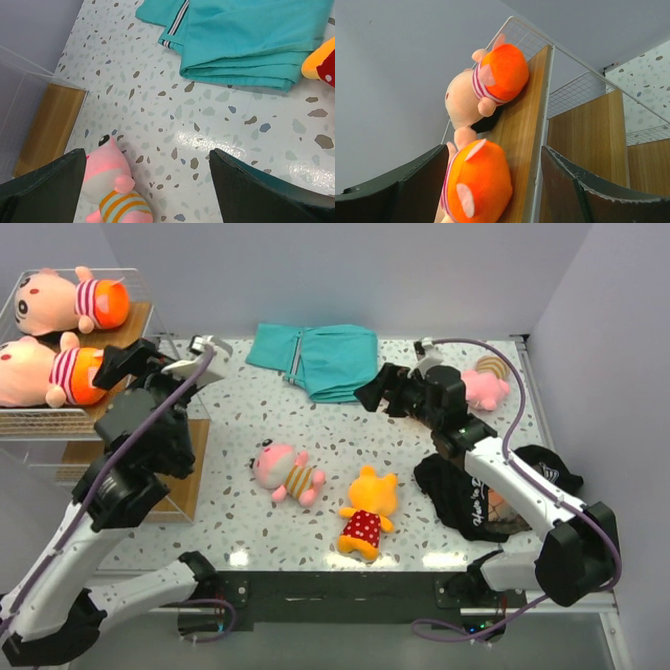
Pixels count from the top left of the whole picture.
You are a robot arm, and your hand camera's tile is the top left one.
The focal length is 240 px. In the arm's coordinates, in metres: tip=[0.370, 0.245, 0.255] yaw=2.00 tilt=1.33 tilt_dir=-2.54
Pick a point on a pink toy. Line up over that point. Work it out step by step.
Pink toy: at (114, 201)
Where the gripper would land: (243, 191)
Gap right in the picture ≈ -0.182 m
Gap up in the picture ≈ -0.010 m
Picture right, in the arm's axes = (cos(yaw), sin(yaw)) = (cos(2.00), sin(2.00)) = (-0.416, 0.909)
Picture up, in the arm's axes = (-sin(yaw), cos(yaw)) = (-0.909, -0.416)
Move = gap right × picture right + gap up × picture up = -0.182 × (-0.416, 0.909) + (-0.010) × (-0.909, -0.416) = (0.085, -0.161) m
Target = tip + move = (0.370, 0.245) + (0.085, -0.161) = (0.455, 0.084) m
Distance to move = √(0.085² + (-0.161)²) = 0.182 m
Lined up to begin with (within 0.02 m)? 0.182 ≥ 0.02, so no
